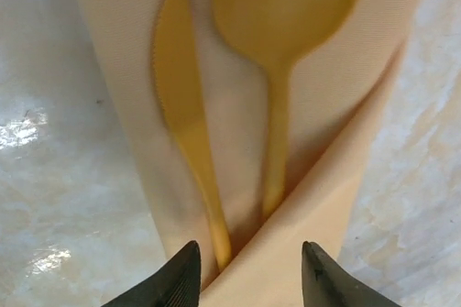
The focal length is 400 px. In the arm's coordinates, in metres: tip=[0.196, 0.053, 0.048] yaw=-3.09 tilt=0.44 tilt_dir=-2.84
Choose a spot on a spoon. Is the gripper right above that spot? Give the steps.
Spoon: at (276, 16)
Spot straight below the gripper: (226, 209)
Offset right in the picture ~ 0.017 m
Offset up in the picture ~ 0.076 m
Picture right, in the arm's axes = (cos(yaw), sin(yaw)) = (cos(-3.09), sin(-3.09)) = (-0.999, -0.052)
Picture up, in the arm's axes = (-sin(yaw), cos(yaw)) = (0.052, -0.999)
Move = offset right * picture right + offset up * picture up = 0.017 * (-0.999, -0.052) + 0.076 * (0.052, -0.999) = (-0.013, -0.077) m
Target = tip + move = (0.196, 0.053) + (-0.013, -0.077) = (0.183, -0.024) m
Length of the move = sqrt((-0.013)**2 + (-0.077)**2) = 0.078 m
Lined up (within 0.02 m)? 0.078 >= 0.02, so no
